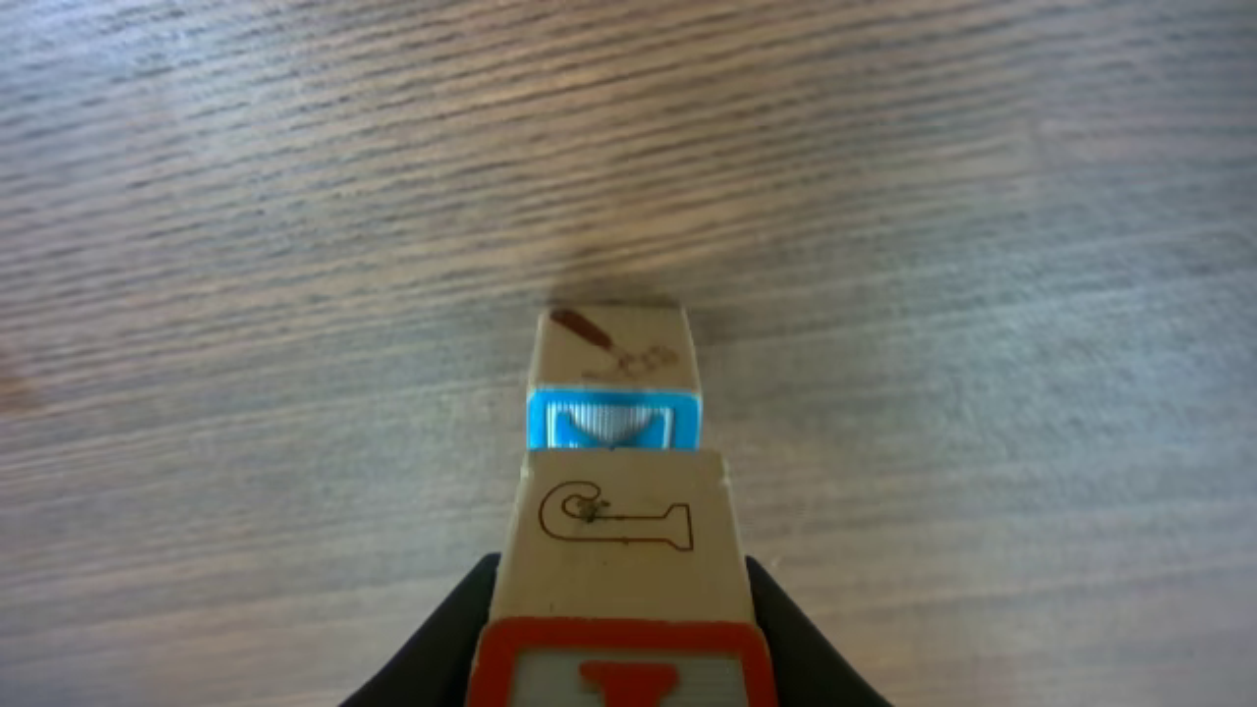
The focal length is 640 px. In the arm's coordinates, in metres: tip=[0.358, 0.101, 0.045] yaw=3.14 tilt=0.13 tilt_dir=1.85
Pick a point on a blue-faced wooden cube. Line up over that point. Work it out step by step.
Blue-faced wooden cube: at (613, 385)
Spot straight below the gripper: (614, 379)
Offset right in the image ≈ 0.000 m
Offset up in the image ≈ 0.018 m
Image right, in the arm's axes = (cos(yaw), sin(yaw)) = (cos(3.14), sin(3.14)) = (-1.000, 0.002)
Image up, in the arm's axes = (-sin(yaw), cos(yaw)) = (-0.002, -1.000)
Move = offset right × image right + offset up × image up = 0.000 × (-1.000, 0.002) + 0.018 × (-0.002, -1.000) = (0.000, -0.018) m
Goal = tip + move = (0.358, 0.101) + (0.000, -0.018) = (0.358, 0.083) m
Length of the move = √(0.000² + (-0.018)²) = 0.018 m
Already lined up (within 0.02 m)? 0.018 < 0.02, so yes
